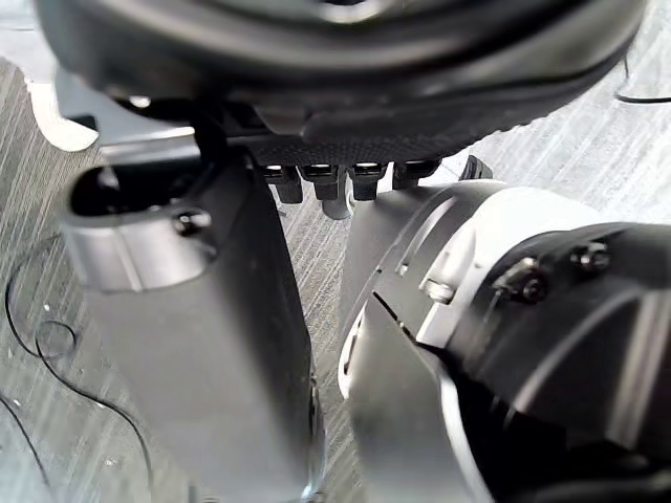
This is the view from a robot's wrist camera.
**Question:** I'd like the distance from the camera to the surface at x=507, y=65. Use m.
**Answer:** 0.044 metres.

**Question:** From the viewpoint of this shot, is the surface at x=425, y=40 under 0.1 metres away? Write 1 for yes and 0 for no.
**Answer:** 1

